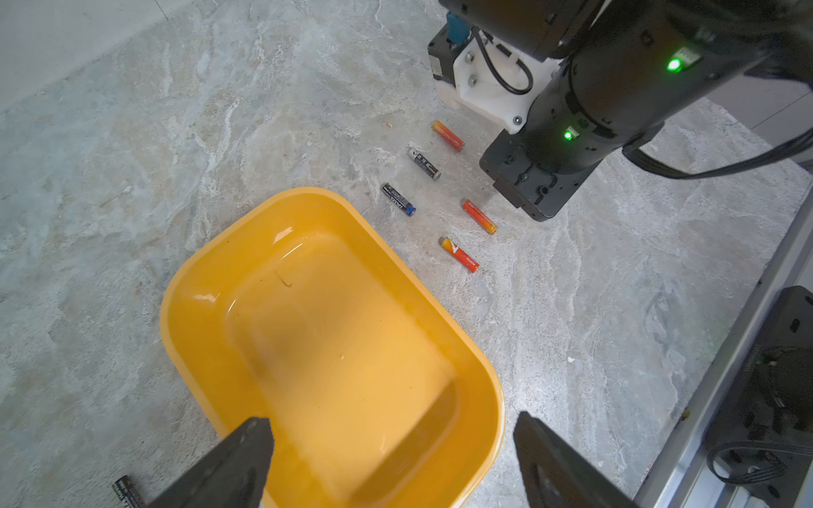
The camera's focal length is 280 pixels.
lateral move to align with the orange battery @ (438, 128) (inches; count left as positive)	-1.8
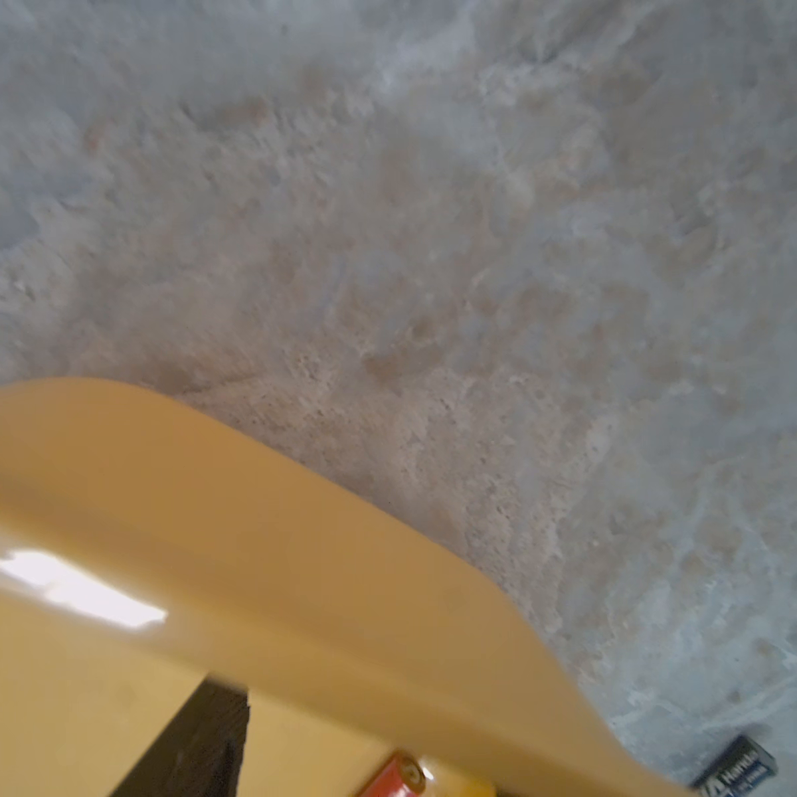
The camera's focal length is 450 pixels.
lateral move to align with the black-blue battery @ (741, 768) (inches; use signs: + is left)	-4.6
